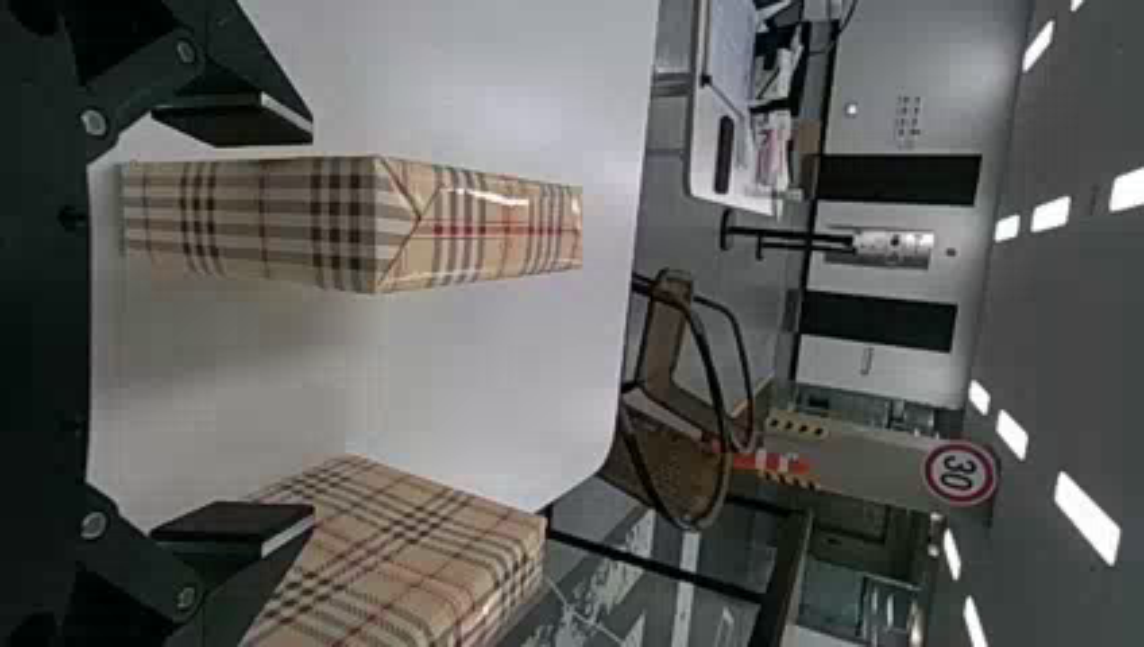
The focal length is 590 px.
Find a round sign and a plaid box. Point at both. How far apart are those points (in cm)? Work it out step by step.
Round sign: at (959, 465), depth ≈ 401.8 cm
Plaid box: at (370, 225), depth ≈ 12.8 cm
Difference in the image plane ≈ 284.6 cm
Depth difference = 401.8 − 12.8 = 389.0 cm
Distance = √(difference in the image plane² + depth difference²) = √(284.6² + 389.0²) = 482.0 cm
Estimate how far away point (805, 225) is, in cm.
931.1
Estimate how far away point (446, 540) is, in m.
0.20
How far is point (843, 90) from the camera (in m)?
8.94
